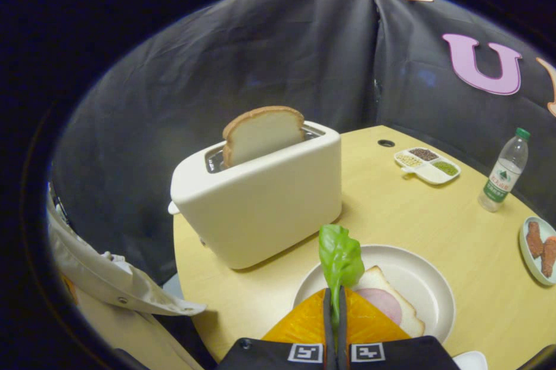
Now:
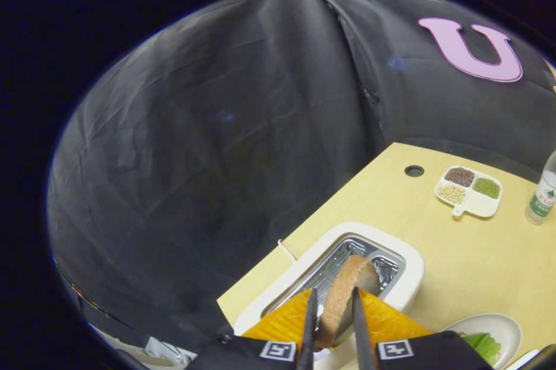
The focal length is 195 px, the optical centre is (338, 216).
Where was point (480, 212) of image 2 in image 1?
[428, 178]
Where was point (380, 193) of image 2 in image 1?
[348, 149]
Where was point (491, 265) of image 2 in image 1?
[426, 217]
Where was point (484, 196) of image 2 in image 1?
[438, 170]
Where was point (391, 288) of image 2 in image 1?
[305, 139]
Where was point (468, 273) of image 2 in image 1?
[398, 215]
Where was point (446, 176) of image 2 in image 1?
[410, 150]
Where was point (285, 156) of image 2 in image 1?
hidden
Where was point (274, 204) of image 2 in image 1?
hidden
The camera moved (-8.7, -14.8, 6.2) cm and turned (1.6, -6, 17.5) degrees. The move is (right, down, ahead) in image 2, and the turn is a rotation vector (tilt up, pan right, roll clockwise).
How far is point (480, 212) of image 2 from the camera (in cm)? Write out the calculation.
Match in image 1: (428, 178)
Lens distortion: too large to triangulate
Depth by eye ~ 33.6 cm
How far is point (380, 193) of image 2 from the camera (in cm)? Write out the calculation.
Match in image 1: (348, 149)
Lens distortion: too large to triangulate
Depth by eye ~ 47.5 cm
